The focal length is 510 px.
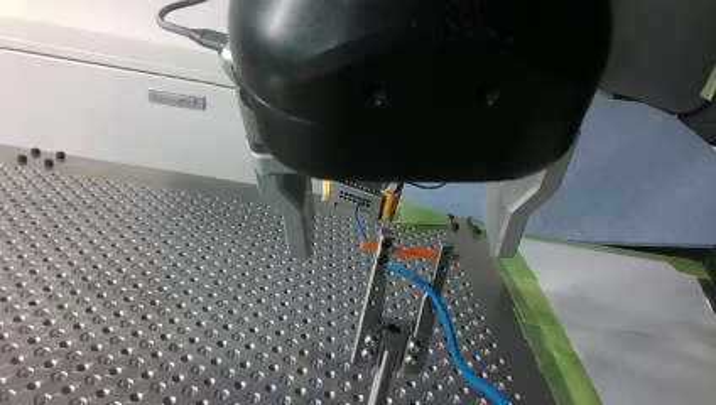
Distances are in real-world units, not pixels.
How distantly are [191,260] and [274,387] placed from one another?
0.178 metres

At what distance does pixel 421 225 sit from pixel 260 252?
226mm

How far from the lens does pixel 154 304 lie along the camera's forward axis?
0.410 metres

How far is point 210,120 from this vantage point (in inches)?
42.66

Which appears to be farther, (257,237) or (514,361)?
(257,237)

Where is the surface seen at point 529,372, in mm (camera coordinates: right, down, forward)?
(133, 124, 415)

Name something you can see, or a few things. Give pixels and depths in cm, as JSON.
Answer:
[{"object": "post", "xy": [372, 304], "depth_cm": 21.1}]

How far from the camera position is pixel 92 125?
1.081 m

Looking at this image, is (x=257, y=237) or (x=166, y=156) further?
(x=166, y=156)

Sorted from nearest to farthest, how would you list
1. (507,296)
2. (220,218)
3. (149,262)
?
(149,262) → (507,296) → (220,218)

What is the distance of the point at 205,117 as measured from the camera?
108.0 centimetres

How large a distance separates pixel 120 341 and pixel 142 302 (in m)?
0.045

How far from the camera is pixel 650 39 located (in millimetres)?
1026

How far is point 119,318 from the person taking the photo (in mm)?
382

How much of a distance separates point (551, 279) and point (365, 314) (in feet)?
1.419

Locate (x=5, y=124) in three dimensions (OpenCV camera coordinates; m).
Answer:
(-0.740, -0.196, 1.062)

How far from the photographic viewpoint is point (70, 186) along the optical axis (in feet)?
1.853

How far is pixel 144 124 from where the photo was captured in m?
1.085
